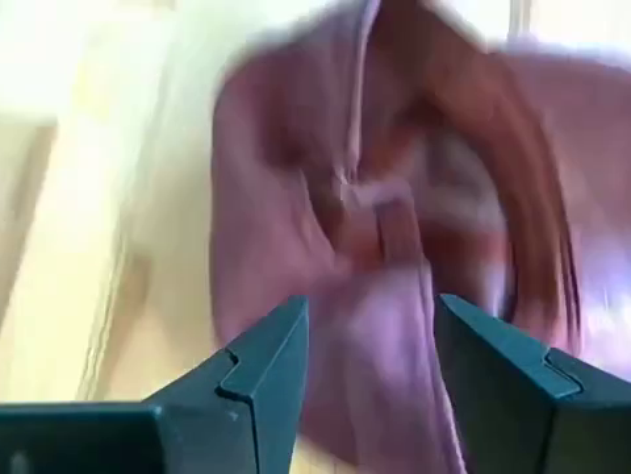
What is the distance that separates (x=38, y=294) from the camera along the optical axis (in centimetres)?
19.0

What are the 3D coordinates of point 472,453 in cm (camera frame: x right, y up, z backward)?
(3.2, -4.3, -8.3)

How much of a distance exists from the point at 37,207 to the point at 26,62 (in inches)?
2.82

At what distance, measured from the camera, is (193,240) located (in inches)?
7.82

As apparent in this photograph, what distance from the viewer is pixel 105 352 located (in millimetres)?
187

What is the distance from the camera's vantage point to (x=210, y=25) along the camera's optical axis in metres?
0.219

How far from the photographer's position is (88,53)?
0.212 metres

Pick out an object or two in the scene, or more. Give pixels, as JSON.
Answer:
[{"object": "hat", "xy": [437, 225]}]

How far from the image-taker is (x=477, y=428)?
0.263ft

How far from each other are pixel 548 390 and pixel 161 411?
53 millimetres

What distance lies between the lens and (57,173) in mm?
200

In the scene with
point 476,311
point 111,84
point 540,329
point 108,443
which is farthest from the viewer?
point 111,84

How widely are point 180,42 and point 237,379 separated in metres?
0.201

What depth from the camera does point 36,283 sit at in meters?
0.191

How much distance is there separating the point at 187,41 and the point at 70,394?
17.2 cm

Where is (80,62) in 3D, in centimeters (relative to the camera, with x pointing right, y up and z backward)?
(-11.3, 8.4, -21.0)

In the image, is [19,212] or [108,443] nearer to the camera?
[108,443]

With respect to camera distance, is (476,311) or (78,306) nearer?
(476,311)
